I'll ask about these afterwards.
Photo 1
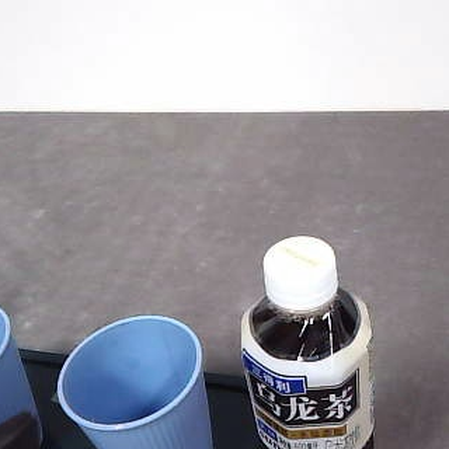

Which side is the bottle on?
right
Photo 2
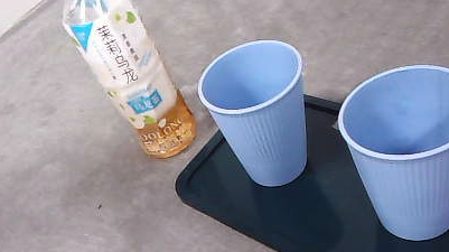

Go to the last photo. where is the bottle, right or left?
left
